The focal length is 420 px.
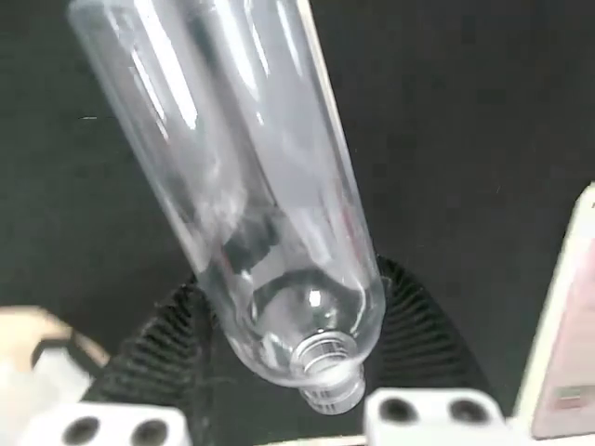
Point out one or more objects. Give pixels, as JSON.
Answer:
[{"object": "clear bottle", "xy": [252, 186]}]

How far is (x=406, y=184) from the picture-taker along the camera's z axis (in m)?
0.187

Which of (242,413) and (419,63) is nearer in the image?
(419,63)

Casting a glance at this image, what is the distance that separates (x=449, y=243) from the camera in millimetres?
200

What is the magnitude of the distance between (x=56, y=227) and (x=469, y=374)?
159 millimetres

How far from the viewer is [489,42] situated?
0.565 ft

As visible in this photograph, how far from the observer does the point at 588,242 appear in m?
0.207

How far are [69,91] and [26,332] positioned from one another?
106 mm

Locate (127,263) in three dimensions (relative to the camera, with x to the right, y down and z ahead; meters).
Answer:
(-0.070, 0.019, 0.180)

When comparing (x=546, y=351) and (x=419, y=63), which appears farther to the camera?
(x=546, y=351)

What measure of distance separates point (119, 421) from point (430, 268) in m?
0.161

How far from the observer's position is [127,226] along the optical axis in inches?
6.88

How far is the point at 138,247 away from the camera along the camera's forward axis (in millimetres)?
178

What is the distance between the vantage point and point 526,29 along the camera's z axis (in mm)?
173

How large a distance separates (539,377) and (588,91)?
0.502 ft

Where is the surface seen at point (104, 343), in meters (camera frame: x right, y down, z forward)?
(-0.085, 0.056, 0.191)

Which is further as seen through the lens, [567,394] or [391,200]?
[567,394]

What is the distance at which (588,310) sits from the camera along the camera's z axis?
0.724 feet
